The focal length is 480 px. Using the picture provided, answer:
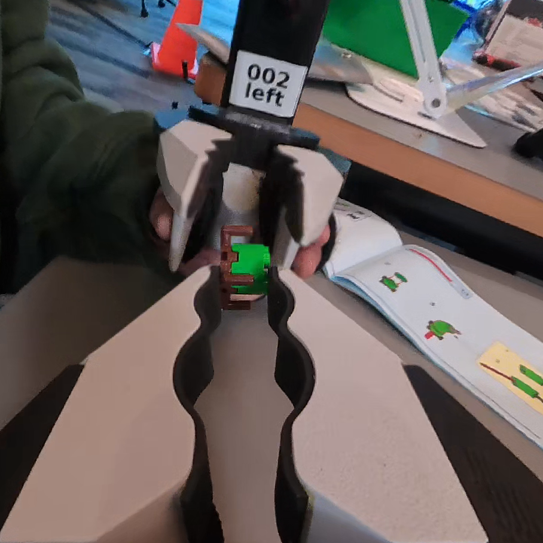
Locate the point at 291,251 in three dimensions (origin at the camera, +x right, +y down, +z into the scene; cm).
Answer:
(0.7, -0.6, 19.6)

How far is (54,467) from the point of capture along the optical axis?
70 millimetres

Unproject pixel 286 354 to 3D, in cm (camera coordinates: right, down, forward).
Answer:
(0.3, 1.9, 10.5)

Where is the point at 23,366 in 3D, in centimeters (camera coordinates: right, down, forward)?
(-12.3, 4.8, 22.7)

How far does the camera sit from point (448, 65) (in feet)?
3.40

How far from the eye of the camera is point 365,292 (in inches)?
14.49

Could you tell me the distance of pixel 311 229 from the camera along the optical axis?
16.3 centimetres

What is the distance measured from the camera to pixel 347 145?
47.6 centimetres

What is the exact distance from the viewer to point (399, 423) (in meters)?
0.08

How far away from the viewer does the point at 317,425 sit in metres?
0.08

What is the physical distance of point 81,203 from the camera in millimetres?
292

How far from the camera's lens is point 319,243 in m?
0.27
